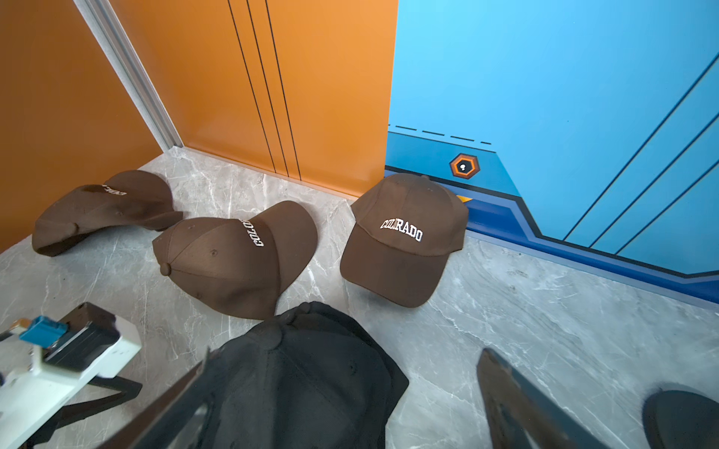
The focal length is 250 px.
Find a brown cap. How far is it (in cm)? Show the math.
Location: (410, 216)
Opposite edges: (376, 292), (429, 180)
Apparent span = sqrt((429 - 376)^2 + (292 - 180)^2) = 124 px
Real span: about 19.0 cm
Depth = focal length * real span / apparent span = 250 * 19.0 / 124 = 38.3 cm
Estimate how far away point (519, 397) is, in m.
0.073
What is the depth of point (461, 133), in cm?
38.4
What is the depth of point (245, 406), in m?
0.185
